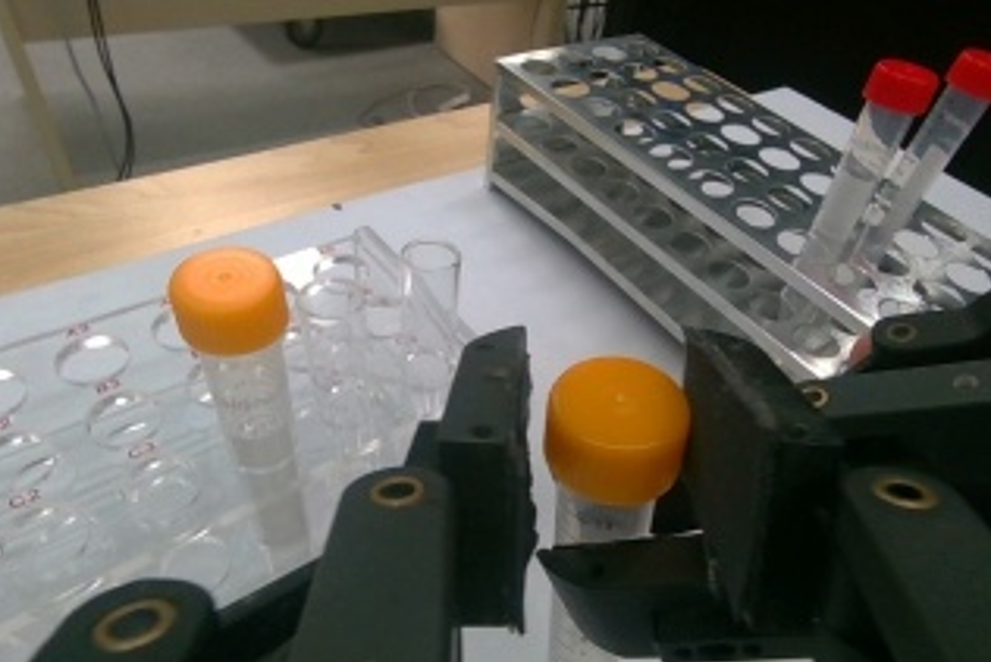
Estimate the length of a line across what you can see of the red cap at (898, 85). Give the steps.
Actual size ≈ 2.1 cm
Edges: (871, 76), (934, 97)
Size in the image = √((934 - 871)² + (97 - 76)²) = 66 px
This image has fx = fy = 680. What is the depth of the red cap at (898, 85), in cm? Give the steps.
Depth = focal length · actual size / size in the image = 680 · 2.1 / 66 = 21.6 cm
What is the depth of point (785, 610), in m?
0.078
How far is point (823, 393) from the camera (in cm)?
12.9
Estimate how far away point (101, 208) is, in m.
0.365
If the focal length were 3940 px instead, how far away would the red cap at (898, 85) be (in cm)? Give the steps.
Depth = focal length · actual size / size in the image = 3940 · 2.1 / 66 = 125.4 cm
